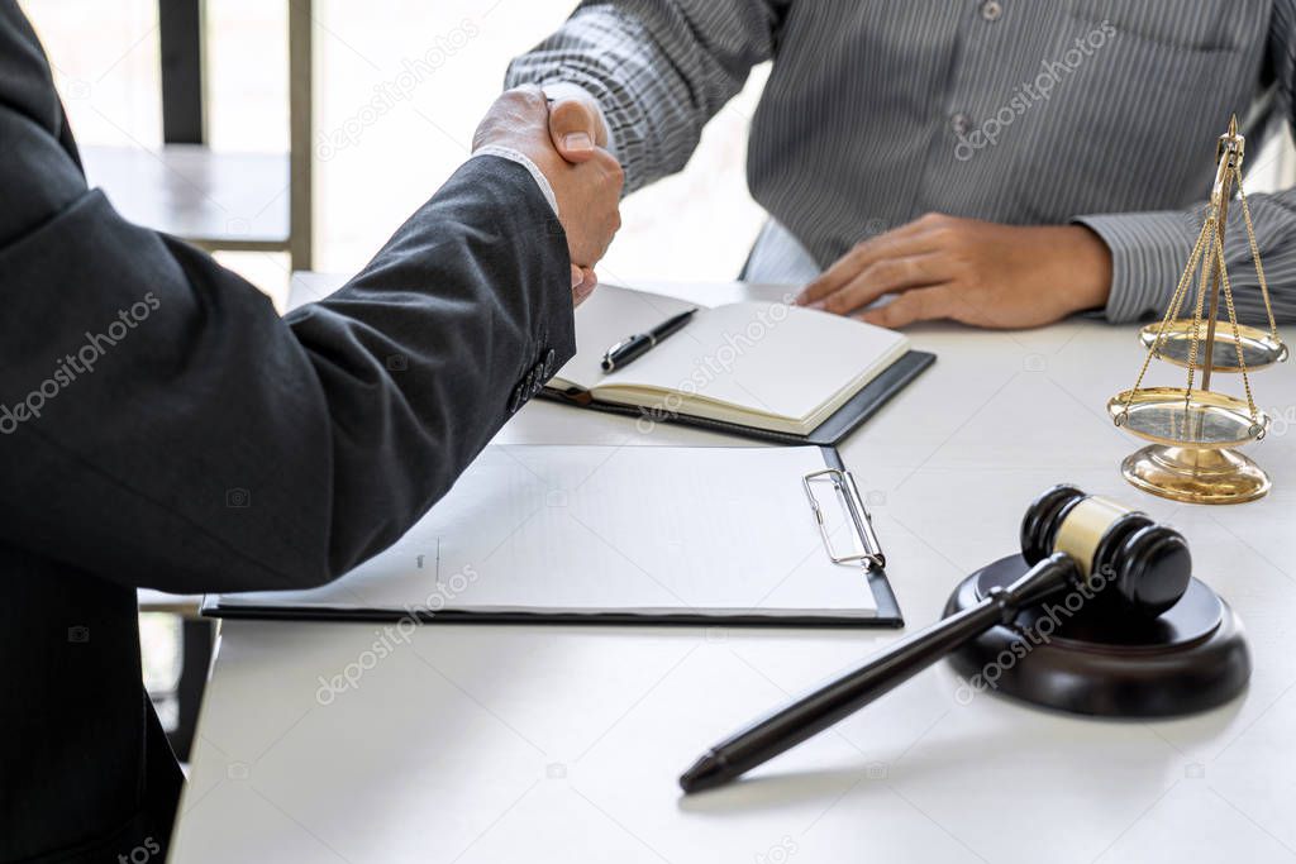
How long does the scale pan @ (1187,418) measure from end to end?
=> 74 mm
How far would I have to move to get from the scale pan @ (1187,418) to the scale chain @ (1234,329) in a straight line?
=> 60 mm
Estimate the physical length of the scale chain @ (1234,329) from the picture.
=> 102 mm
